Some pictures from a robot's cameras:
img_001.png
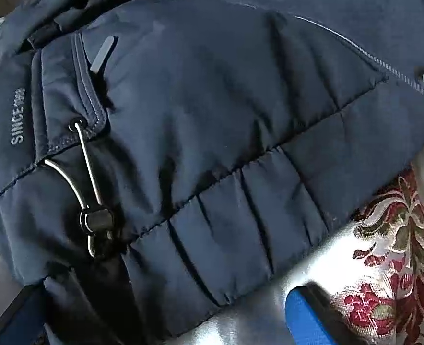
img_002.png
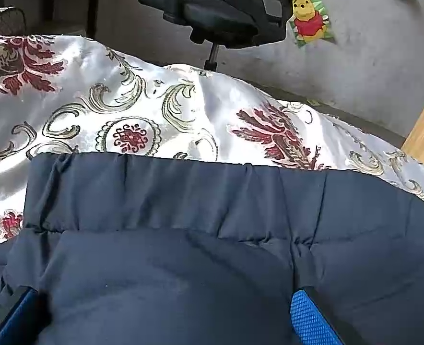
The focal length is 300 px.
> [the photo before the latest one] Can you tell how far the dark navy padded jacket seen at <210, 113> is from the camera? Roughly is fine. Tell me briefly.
5 inches.
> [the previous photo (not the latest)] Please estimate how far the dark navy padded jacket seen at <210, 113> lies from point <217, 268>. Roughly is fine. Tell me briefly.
Estimated: 2 inches.
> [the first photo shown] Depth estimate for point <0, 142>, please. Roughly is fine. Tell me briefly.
5 inches from the camera.
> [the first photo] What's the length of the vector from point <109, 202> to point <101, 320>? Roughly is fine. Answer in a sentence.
The distance is about 2 inches.
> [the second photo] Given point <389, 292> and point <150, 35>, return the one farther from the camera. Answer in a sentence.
It would be point <150, 35>.
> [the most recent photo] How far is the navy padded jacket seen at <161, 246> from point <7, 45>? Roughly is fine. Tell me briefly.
Approximately 12 inches.
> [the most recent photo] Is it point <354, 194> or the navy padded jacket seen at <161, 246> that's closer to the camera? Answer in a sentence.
The navy padded jacket seen at <161, 246> is in front.
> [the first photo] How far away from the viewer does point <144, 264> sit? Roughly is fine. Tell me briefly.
4 inches from the camera.
